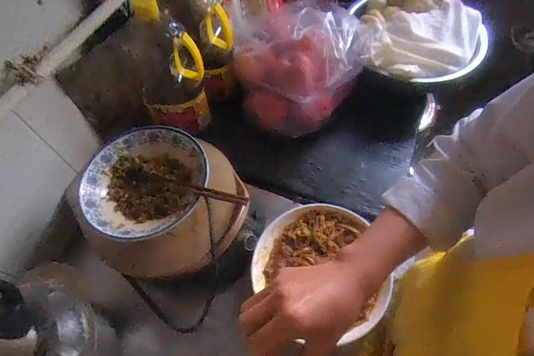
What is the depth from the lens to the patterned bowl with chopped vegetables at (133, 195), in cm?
60.0
